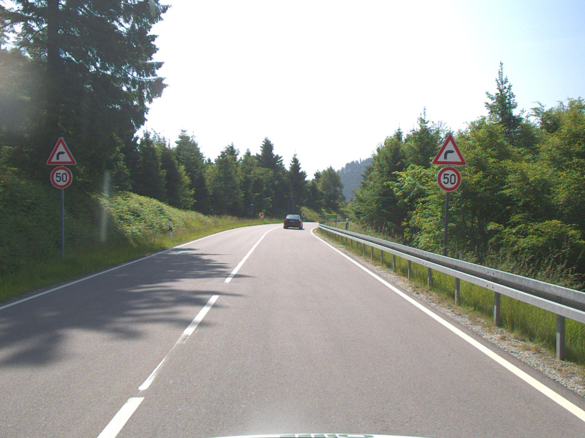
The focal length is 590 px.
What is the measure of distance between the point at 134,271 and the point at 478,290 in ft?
29.9

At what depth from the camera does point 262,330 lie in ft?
25.0

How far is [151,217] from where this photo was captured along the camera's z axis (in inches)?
1369

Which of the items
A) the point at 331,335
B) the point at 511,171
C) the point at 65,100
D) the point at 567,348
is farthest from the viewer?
the point at 65,100

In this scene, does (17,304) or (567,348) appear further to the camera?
(17,304)

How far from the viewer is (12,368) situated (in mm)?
6015

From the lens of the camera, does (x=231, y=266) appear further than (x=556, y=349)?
Yes

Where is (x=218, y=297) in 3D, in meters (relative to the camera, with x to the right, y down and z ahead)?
(-1.31, 1.32, 10.41)

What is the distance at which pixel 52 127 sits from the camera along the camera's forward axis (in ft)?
95.1

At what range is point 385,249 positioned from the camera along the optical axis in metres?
19.6

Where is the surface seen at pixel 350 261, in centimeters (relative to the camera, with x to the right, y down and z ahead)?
(181, 126, 1826)

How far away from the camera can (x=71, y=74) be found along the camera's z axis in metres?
26.6

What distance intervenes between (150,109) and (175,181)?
2905 centimetres

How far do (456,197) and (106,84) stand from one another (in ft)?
57.4

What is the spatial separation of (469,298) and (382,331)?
340 centimetres

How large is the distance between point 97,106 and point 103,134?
1382mm

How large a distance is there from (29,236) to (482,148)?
17.1 m

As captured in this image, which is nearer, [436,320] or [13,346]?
[13,346]

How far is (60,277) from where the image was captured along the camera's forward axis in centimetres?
1402

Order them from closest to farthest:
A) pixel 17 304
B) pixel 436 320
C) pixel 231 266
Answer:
pixel 436 320 < pixel 17 304 < pixel 231 266

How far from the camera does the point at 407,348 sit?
22.0 feet

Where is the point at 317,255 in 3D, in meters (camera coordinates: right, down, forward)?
(0.87, 1.23, 20.84)

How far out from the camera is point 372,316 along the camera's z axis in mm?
8740
